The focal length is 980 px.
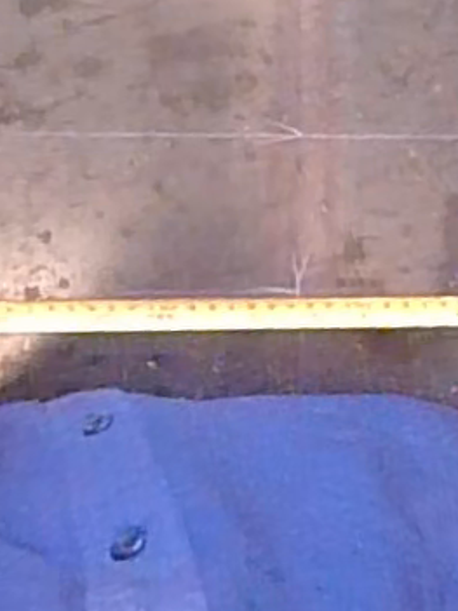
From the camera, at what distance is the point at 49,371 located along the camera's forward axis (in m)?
0.51

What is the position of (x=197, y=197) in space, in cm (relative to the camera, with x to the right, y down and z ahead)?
(-1.6, -5.4, 49.4)

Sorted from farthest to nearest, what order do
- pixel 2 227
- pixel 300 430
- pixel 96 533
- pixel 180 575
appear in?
pixel 2 227, pixel 300 430, pixel 96 533, pixel 180 575

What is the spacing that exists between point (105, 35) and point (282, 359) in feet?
0.61

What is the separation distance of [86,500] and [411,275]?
0.705 feet

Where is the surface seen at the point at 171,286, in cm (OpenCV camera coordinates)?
(-2.9, -1.0, 50.2)

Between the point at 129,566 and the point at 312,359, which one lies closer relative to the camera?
the point at 129,566

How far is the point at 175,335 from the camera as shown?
502mm

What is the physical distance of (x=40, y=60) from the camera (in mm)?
472

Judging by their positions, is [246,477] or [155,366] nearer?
[246,477]

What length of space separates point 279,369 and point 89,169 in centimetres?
14.0

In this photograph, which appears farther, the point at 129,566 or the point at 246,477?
the point at 246,477

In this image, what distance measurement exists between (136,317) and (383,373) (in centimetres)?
13.1

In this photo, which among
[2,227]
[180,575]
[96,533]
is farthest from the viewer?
[2,227]

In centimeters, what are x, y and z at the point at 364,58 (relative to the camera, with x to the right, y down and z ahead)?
(6.8, -12.4, 47.9)

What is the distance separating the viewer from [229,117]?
19.04 inches

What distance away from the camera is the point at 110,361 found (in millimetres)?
505

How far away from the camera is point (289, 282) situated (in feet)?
1.65

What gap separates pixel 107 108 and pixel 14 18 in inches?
2.43

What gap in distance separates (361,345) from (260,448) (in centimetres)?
11.8

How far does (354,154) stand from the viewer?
48.9 centimetres

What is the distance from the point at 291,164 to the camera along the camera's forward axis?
489 millimetres

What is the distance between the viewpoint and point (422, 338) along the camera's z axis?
0.51 metres
